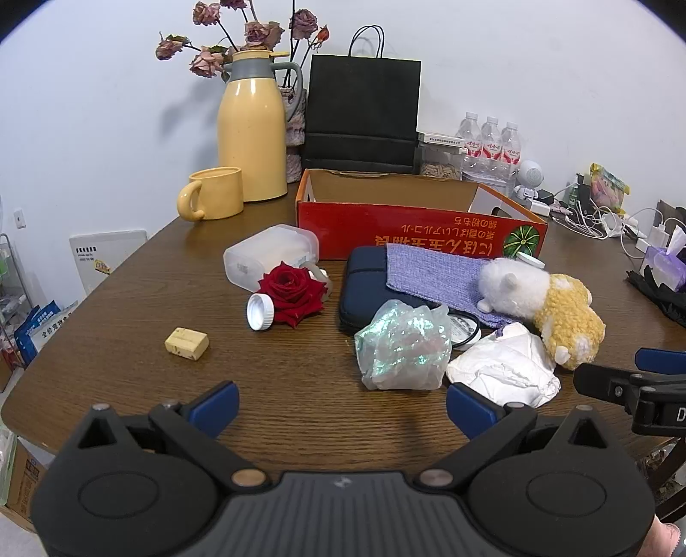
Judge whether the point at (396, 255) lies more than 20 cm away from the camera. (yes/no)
yes
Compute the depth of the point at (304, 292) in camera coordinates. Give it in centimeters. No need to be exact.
Somewhere near 26 cm.
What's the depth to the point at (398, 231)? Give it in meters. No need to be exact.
It's 0.35 m away.
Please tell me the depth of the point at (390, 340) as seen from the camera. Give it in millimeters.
Estimated at 185 mm.
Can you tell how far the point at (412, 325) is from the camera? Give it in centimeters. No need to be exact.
Around 18 cm.
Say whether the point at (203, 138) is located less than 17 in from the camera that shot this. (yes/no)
no
